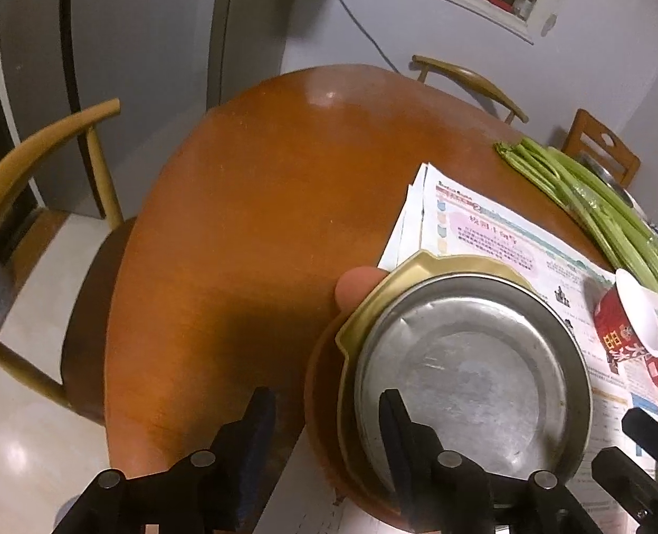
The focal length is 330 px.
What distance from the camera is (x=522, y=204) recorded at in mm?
366

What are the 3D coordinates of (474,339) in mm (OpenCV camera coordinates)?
(71, 34, 145)

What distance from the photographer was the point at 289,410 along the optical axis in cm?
15.5

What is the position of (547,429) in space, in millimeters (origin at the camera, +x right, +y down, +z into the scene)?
(110, 76, 119)

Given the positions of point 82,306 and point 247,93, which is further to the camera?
point 82,306

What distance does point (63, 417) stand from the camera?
1.975ft

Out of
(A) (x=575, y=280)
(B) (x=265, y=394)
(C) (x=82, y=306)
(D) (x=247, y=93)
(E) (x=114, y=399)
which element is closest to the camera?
(B) (x=265, y=394)

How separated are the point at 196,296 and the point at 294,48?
1.33m

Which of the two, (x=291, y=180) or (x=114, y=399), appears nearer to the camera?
(x=114, y=399)

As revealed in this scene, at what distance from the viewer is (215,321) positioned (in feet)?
0.58

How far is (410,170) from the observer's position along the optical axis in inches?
12.95

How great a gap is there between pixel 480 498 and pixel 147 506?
82 mm

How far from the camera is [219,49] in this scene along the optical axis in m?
0.63

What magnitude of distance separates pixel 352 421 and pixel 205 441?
75 mm

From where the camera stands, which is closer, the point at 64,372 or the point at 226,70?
the point at 64,372

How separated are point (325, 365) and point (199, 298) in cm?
9.3

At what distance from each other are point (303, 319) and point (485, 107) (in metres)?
1.40

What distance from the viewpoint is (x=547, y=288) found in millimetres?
274

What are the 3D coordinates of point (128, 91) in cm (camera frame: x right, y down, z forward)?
(-53.2, -49.6, 66.5)

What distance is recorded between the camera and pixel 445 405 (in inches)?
5.03

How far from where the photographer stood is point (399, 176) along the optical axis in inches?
12.43

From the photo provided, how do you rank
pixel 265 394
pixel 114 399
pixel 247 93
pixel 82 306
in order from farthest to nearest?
pixel 82 306 > pixel 247 93 > pixel 114 399 > pixel 265 394

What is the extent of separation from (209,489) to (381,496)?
0.232 feet
